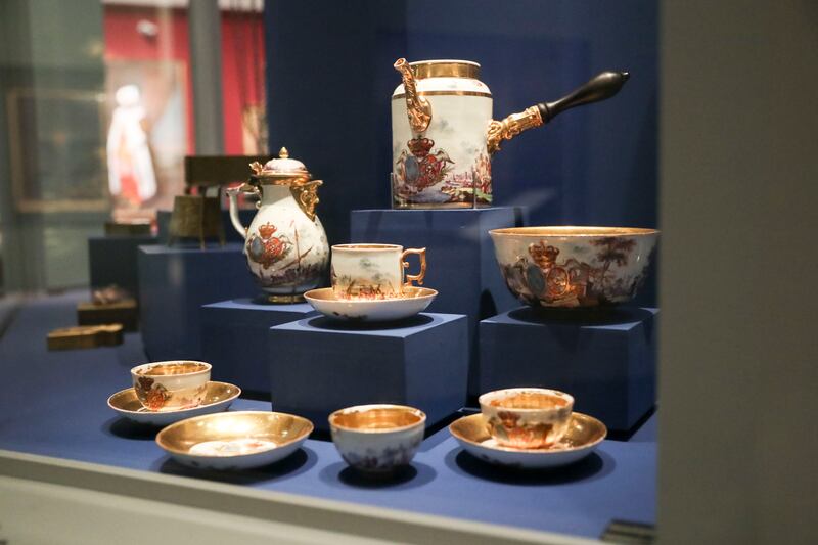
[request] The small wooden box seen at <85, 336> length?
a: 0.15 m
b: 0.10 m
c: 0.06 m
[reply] b: 0.10 m
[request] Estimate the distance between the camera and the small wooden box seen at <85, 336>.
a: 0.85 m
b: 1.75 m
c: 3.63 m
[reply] b: 1.75 m
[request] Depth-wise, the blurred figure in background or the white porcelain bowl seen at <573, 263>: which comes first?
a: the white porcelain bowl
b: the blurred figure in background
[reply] a: the white porcelain bowl
